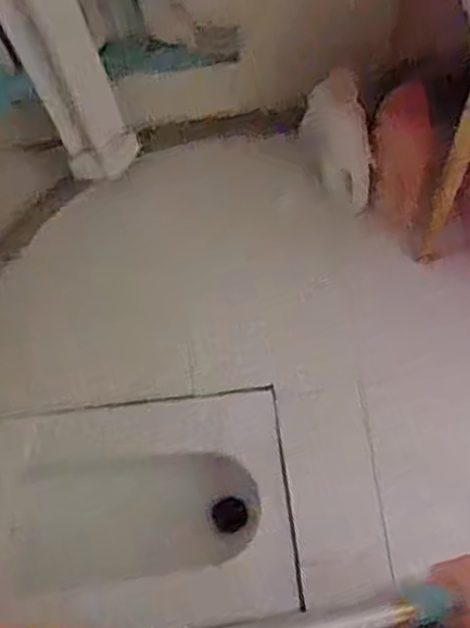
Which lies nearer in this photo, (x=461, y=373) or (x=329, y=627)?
(x=329, y=627)

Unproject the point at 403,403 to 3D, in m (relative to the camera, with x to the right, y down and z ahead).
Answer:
(0.360, 0.191, 1.499)

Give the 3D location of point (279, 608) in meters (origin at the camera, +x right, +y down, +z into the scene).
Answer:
(0.075, 0.501, 1.172)

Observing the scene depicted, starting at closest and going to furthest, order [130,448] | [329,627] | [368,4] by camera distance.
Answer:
[329,627], [368,4], [130,448]

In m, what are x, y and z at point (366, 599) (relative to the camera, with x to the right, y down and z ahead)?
(0.220, 0.478, 1.150)

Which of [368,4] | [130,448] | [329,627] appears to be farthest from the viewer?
[130,448]

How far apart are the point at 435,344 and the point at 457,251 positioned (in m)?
0.201

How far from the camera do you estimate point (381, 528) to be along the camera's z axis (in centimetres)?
118.7

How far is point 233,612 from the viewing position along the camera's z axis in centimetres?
117.2

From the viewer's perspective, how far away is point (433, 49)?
44.85 inches

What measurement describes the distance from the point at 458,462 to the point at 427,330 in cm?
28.0

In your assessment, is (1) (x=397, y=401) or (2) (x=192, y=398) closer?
(2) (x=192, y=398)

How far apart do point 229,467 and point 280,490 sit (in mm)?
203

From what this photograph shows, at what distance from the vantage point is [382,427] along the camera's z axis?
1.527 meters

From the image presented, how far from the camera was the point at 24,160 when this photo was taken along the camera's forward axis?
4.234 ft

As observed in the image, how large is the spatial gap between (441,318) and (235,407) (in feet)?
1.502

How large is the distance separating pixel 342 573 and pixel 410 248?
0.612 metres

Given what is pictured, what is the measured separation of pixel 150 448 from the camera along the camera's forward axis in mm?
1393

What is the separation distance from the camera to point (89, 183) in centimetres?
132.4

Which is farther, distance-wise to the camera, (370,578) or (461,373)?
(461,373)

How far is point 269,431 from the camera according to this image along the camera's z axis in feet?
4.144

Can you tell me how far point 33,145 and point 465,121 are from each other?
72.0 centimetres

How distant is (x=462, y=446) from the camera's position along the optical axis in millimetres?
1423
